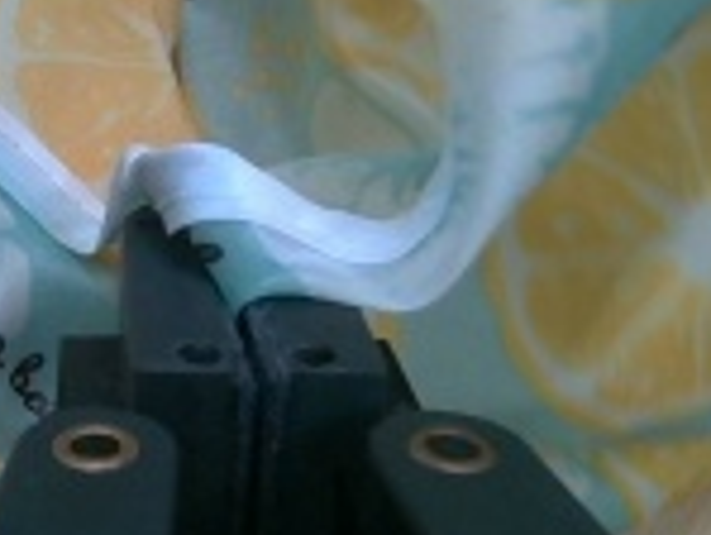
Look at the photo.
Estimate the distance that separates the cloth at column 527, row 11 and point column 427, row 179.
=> 27 millimetres
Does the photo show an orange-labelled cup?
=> no
